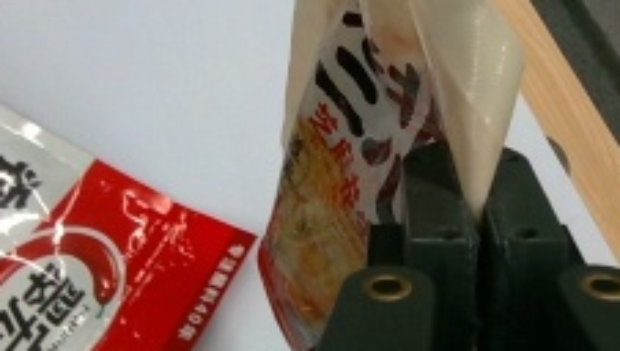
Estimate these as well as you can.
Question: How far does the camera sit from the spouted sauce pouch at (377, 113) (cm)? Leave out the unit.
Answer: 11.7

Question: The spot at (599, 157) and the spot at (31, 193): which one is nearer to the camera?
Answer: spot at (31, 193)

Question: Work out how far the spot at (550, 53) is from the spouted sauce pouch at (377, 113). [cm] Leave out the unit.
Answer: 44.0

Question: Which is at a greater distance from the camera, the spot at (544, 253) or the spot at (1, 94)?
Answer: spot at (1, 94)

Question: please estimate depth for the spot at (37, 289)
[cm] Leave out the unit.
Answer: 31.5

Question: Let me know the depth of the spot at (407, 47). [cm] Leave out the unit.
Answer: 9.7

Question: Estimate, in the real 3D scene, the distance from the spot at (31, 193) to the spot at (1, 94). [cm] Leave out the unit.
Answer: 6.3

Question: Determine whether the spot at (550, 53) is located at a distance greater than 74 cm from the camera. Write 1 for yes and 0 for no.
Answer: 0

